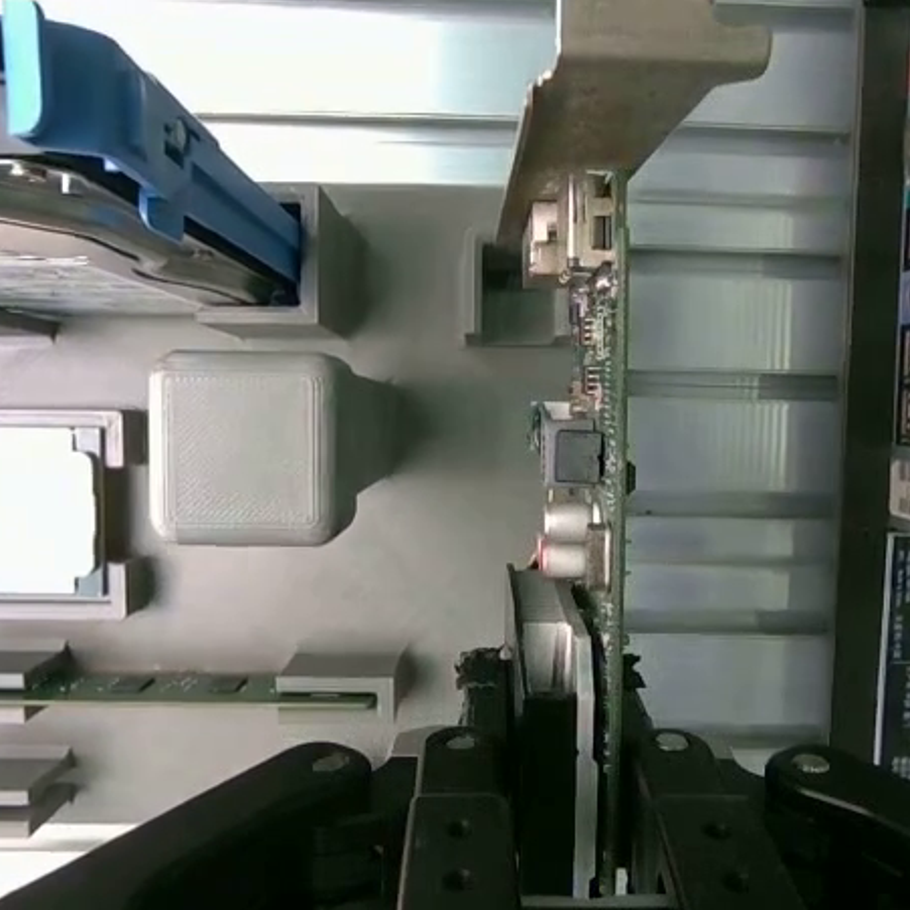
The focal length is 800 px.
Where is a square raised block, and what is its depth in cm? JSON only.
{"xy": [249, 446], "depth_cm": 11.5}
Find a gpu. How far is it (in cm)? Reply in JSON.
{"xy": [596, 463], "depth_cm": 12.9}
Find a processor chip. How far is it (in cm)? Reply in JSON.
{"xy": [27, 515], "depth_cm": 23.9}
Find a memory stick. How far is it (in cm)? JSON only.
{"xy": [142, 687], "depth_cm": 24.0}
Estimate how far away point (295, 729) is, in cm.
25.9
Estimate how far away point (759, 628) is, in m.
0.265
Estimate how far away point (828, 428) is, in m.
0.260
